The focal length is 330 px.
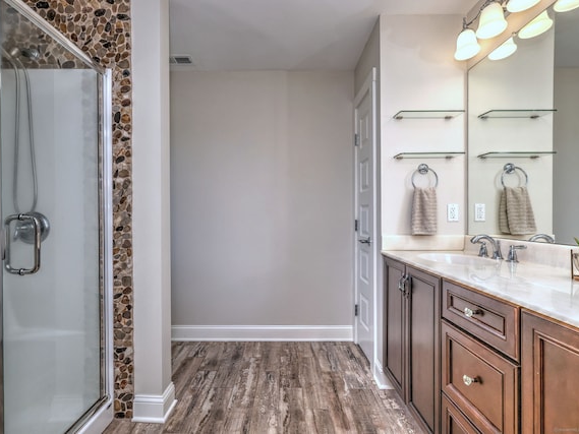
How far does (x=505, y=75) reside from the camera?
6.23 feet

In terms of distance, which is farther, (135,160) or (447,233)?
(447,233)

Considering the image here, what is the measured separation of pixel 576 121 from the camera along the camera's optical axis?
4.64 ft

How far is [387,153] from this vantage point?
221cm

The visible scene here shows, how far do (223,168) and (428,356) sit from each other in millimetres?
2227

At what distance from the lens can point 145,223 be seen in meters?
1.85

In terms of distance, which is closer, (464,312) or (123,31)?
(464,312)

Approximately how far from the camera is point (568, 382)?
0.78 meters

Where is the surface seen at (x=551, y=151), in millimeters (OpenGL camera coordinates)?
(1223, 305, -1574)

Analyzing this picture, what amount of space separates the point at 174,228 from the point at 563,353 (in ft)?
9.23

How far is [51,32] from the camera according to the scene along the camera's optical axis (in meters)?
1.53

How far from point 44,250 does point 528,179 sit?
8.22 ft

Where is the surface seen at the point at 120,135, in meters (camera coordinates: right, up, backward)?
(-0.96, 0.46, -1.85)

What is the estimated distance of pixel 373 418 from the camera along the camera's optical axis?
1.87 m

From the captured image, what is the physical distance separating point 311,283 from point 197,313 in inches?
42.8

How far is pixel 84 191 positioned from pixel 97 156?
21 cm

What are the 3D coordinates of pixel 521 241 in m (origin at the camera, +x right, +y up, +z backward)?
(1.22, -0.13, -1.76)

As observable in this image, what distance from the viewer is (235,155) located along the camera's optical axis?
119 inches

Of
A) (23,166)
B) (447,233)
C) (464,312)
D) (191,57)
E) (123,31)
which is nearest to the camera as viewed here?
(464,312)

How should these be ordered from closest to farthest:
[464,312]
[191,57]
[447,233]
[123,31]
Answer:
[464,312] < [123,31] < [447,233] < [191,57]

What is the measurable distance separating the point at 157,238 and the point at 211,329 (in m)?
1.48

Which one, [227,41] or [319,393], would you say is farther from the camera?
[227,41]

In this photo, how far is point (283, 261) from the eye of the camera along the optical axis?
9.98ft
